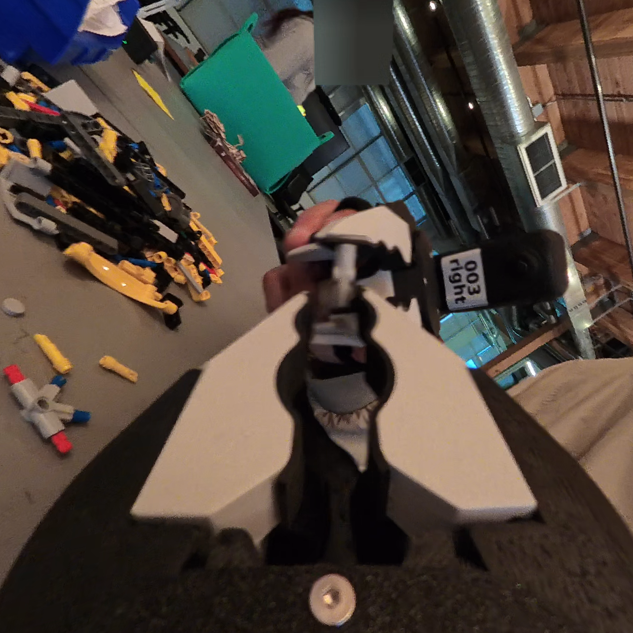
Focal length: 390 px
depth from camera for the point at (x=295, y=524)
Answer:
approximately 25.4 cm
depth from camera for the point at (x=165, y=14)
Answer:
approximately 324.9 cm
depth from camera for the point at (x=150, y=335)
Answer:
approximately 25.7 cm
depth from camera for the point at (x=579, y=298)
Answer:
approximately 445.0 cm
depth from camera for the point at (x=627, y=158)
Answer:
approximately 349.4 cm
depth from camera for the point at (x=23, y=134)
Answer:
approximately 25.6 cm
